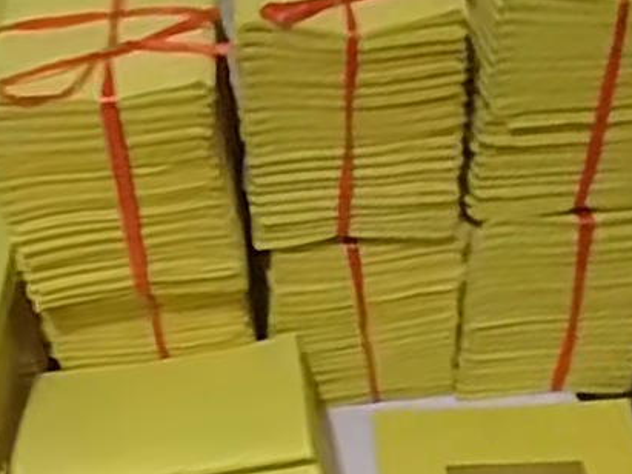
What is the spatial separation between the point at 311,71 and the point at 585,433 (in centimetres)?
29.9

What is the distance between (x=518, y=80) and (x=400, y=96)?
0.067 meters

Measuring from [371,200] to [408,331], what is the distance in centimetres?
11.2

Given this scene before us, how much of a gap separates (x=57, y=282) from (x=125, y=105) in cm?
12.5

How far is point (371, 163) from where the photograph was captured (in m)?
0.618

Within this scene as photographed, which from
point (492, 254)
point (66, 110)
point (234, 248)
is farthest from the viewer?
point (492, 254)

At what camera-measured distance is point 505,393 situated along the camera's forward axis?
734 millimetres

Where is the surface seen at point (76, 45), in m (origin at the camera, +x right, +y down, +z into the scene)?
(-0.124, -0.098, 0.580)

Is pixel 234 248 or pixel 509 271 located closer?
pixel 234 248

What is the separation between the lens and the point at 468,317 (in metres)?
0.699

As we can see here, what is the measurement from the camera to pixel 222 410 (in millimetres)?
632

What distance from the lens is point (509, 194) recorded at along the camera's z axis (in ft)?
2.128

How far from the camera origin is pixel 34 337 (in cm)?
66.8

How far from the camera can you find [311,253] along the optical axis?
25.73 inches

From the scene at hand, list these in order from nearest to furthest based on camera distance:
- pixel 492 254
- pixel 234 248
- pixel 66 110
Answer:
1. pixel 66 110
2. pixel 234 248
3. pixel 492 254

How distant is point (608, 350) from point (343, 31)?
291mm

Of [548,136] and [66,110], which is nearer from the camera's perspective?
[66,110]

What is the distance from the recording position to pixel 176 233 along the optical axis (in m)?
0.605

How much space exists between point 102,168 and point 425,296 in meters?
0.227

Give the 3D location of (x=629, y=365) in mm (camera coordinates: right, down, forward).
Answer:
(203, 84, 725)

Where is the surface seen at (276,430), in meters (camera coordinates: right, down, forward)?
(-0.022, 0.106, 0.605)

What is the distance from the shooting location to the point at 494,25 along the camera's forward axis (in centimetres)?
59.4

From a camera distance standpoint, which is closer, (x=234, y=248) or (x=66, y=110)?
(x=66, y=110)
